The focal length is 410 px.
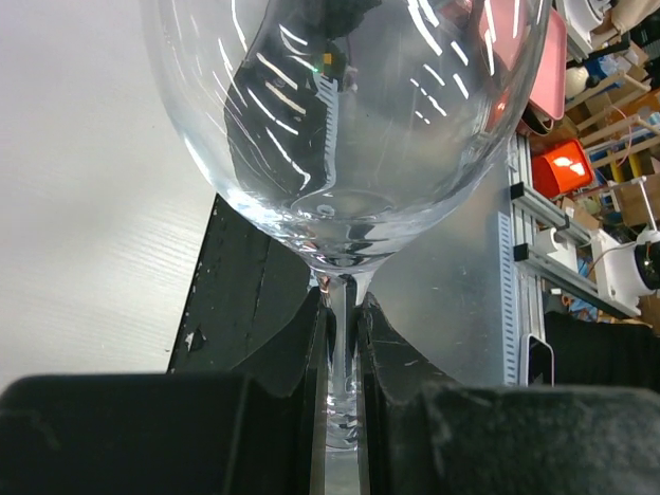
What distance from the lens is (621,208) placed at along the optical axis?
7.995 feet

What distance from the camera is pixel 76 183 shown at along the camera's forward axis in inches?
13.03

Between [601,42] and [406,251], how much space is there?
1108mm

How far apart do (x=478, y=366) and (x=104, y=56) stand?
1.855ft

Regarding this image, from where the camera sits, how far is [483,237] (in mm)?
660

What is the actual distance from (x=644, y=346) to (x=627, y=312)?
0.273 ft

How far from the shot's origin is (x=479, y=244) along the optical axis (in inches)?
25.43

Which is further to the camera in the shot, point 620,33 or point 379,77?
point 620,33

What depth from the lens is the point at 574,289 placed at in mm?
767

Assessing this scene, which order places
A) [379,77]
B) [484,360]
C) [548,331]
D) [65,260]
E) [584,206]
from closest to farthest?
[379,77] → [65,260] → [484,360] → [548,331] → [584,206]

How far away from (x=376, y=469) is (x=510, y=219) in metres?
0.732

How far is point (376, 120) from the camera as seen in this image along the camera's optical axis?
0.088 metres

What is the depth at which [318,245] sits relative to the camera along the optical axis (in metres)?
0.103

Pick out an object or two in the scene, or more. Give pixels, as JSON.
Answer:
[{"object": "glass", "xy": [344, 110]}]

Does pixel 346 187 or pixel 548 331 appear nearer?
pixel 346 187

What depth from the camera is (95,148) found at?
0.347 metres

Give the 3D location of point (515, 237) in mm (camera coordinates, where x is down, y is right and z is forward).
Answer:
(-18, 327, 719)

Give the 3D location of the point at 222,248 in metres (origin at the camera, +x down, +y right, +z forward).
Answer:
(0.001, -0.101, 0.390)
